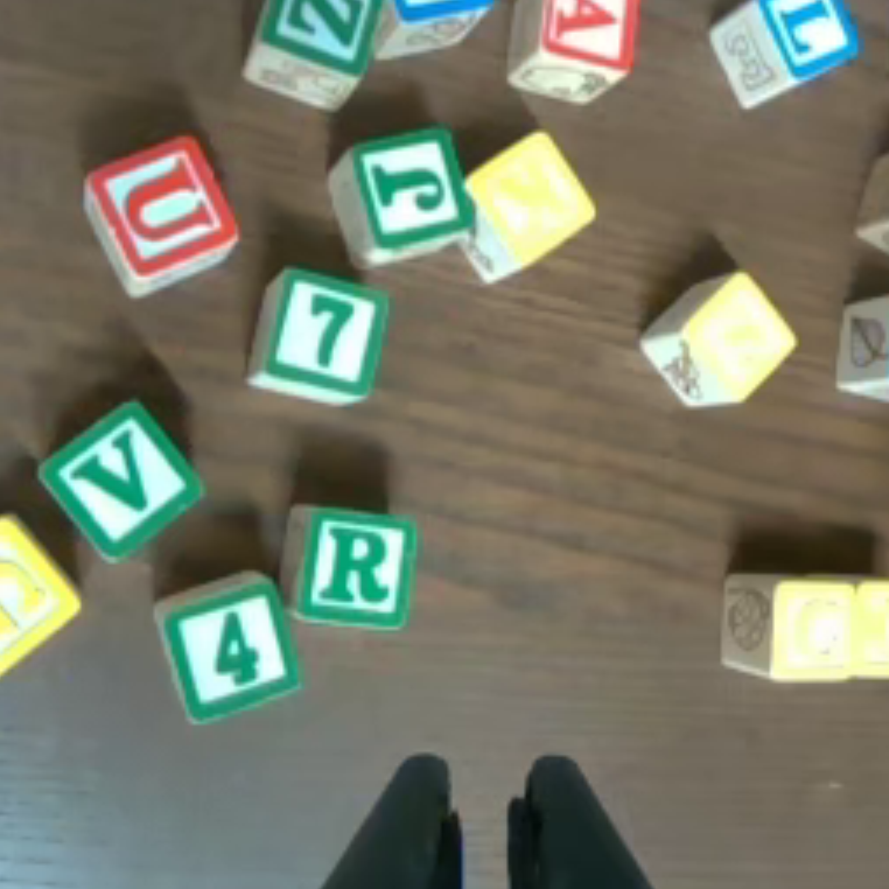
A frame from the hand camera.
To guard the yellow cube at (530,204) against a sideways collision with the yellow block at (740,341), on which side of the yellow cube at (530,204) should a bumper go, left or right? right
With x increasing rightward, is the step dx from the image centre to the yellow block at (740,341) positive? yes
If a banner gradually covered the image from the top down, which of the yellow cube at (530,204) or the yellow block at (740,341) would be hidden first? the yellow cube
